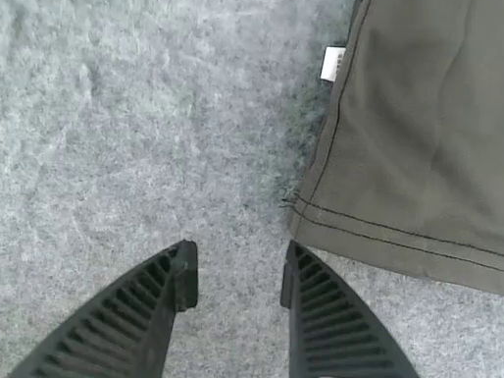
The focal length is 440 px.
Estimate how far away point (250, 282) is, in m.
0.22
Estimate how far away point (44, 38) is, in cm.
19.0
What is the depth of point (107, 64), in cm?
19.5
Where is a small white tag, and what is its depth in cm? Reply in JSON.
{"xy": [333, 54], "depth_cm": 19.2}
